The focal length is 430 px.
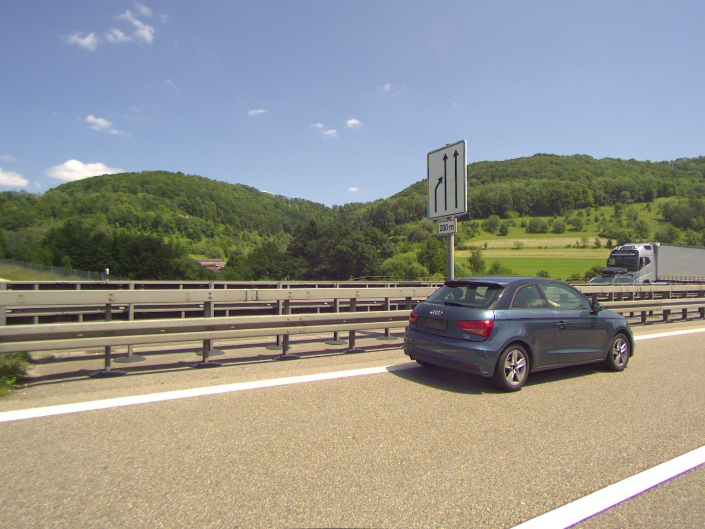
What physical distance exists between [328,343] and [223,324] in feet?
8.90

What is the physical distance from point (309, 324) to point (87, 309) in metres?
3.50

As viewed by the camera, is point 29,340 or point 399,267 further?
point 399,267

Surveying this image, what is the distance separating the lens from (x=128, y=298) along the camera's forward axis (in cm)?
598

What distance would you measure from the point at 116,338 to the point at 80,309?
153 centimetres

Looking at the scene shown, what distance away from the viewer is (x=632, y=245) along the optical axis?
121 feet

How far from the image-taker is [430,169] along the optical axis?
10.4 m

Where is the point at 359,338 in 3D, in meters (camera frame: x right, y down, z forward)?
(0.15, 1.55, 9.50)

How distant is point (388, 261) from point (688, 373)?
238ft

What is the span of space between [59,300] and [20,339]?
0.63m

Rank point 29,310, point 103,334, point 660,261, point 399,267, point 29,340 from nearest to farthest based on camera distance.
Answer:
point 29,340 < point 103,334 < point 29,310 < point 660,261 < point 399,267

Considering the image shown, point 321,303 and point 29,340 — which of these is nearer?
point 29,340

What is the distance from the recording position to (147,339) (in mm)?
5847

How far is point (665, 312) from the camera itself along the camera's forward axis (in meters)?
16.2

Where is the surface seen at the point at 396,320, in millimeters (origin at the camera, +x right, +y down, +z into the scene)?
(573, 702, 5685)

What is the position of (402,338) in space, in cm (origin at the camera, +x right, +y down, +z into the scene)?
(63, 91, 554)

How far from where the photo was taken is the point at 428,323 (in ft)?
17.5

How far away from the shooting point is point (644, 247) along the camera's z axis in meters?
36.3

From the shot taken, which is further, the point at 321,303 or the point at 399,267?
the point at 399,267

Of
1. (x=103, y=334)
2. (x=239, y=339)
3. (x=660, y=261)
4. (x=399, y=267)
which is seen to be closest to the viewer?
(x=103, y=334)

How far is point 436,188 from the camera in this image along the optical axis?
10.4 metres

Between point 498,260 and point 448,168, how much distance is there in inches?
2759

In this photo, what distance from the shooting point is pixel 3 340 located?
5.10 m
